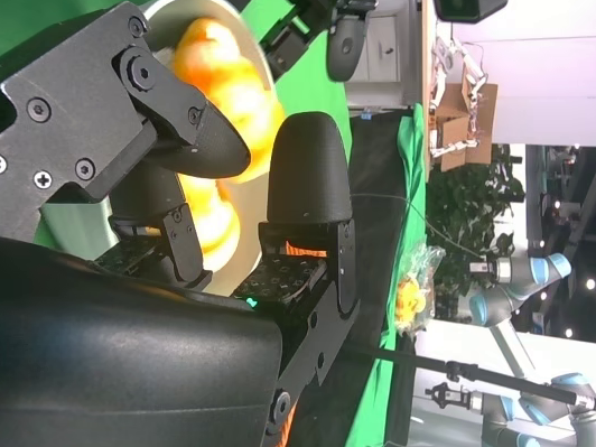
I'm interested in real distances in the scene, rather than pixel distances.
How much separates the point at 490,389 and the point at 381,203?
0.779 metres

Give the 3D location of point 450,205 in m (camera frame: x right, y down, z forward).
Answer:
(1.581, -0.186, 4.539)

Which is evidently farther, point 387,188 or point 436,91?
point 436,91

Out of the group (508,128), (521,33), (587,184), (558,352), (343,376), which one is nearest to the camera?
(343,376)

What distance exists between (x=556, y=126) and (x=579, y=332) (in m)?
4.048

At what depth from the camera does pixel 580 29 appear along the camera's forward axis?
215.8 cm

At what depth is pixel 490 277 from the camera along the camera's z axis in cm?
127.9

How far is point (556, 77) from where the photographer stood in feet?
7.738

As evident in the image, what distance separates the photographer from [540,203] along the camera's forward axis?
567.1cm

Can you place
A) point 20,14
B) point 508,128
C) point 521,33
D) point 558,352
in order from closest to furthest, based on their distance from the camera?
point 20,14, point 558,352, point 521,33, point 508,128

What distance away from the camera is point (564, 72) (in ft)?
7.641

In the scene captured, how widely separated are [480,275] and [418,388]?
1.636ft

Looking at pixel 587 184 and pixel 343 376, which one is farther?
pixel 587 184

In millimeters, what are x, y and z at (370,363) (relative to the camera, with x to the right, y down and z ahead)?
(158, 307, 957)

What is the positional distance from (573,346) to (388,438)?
47.51 inches

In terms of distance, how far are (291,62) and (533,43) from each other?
7.877 feet

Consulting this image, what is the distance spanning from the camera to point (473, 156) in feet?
8.037

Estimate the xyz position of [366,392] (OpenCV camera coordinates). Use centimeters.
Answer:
(14.8, 36.5, 94.0)

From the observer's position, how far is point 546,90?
2424mm

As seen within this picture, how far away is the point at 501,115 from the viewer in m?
2.601

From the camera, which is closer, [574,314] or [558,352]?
[558,352]

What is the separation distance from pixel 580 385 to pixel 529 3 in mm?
1750

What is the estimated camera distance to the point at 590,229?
5.553 meters
